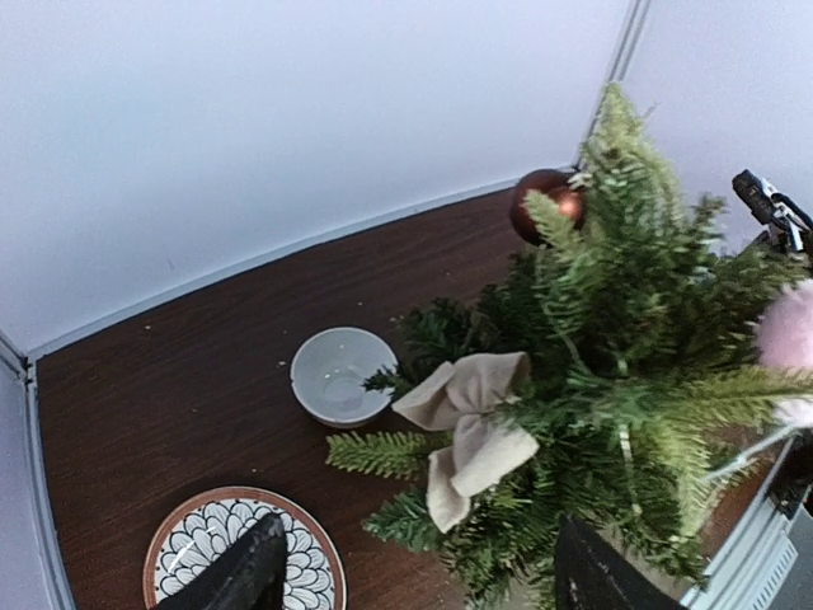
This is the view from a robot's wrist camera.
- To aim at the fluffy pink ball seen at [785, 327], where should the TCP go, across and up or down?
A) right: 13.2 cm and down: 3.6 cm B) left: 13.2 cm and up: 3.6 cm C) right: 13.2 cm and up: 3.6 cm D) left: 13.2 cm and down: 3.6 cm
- C
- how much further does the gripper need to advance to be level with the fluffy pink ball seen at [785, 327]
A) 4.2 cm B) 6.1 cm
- A
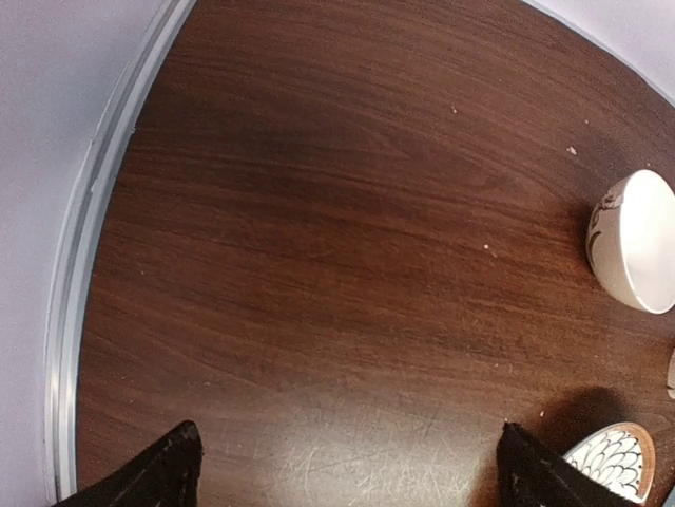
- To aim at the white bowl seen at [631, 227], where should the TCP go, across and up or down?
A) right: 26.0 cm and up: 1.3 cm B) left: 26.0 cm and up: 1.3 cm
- A
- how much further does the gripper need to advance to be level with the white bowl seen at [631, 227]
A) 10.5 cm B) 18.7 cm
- B
